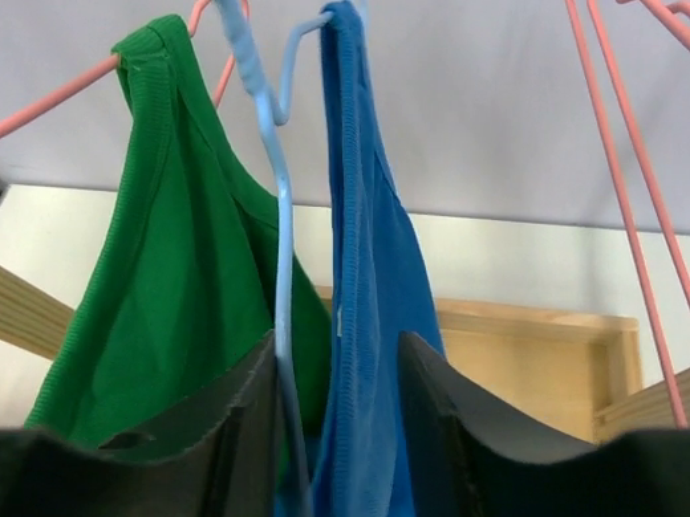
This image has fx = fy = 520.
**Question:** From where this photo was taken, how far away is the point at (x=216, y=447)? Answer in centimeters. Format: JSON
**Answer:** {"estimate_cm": 7.1}

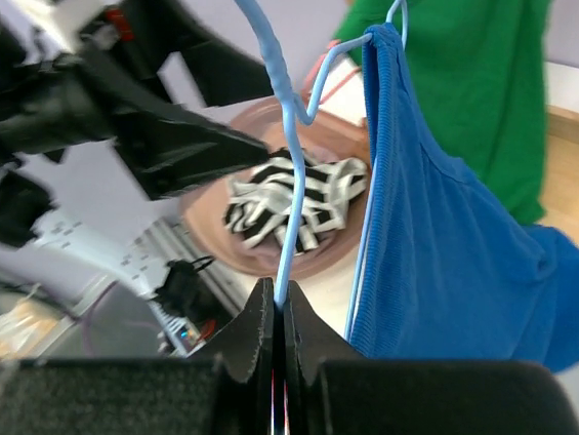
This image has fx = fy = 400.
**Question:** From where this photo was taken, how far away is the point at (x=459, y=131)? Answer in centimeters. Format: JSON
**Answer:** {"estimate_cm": 53.0}

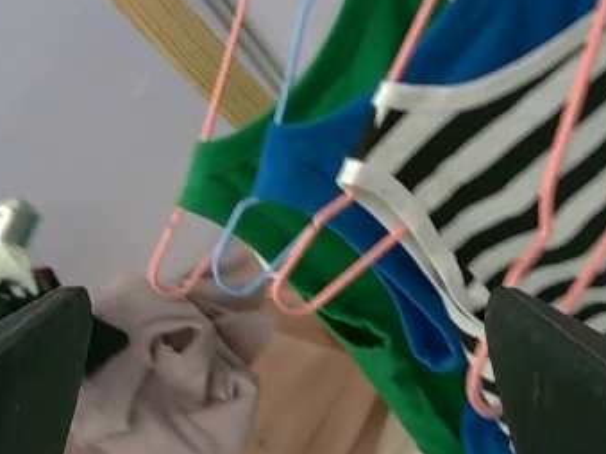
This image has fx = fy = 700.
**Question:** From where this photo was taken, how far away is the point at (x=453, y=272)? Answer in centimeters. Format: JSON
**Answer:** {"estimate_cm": 40.4}

